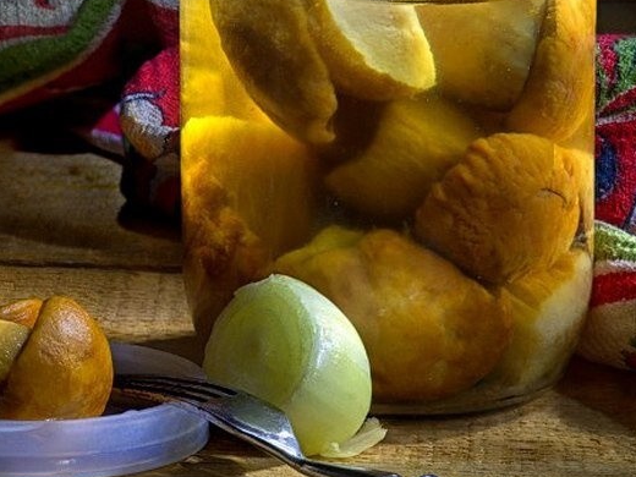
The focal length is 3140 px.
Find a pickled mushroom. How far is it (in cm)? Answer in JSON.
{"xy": [407, 313], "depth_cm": 65.9}
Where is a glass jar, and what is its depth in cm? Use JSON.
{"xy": [395, 92], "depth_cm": 65.5}
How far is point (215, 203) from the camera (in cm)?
68.8
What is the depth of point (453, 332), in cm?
66.3
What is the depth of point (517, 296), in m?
0.676
